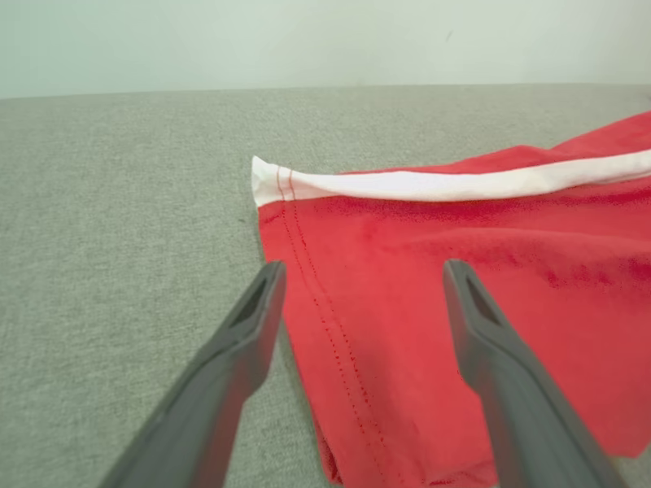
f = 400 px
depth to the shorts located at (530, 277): 6.7 in.
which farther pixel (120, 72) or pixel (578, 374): Pixel (120, 72).
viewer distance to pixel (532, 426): 2.4 in.
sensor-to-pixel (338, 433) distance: 5.0 in.
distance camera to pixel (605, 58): 22.4 in.
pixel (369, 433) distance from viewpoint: 5.0 in.
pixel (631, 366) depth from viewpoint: 5.6 in.
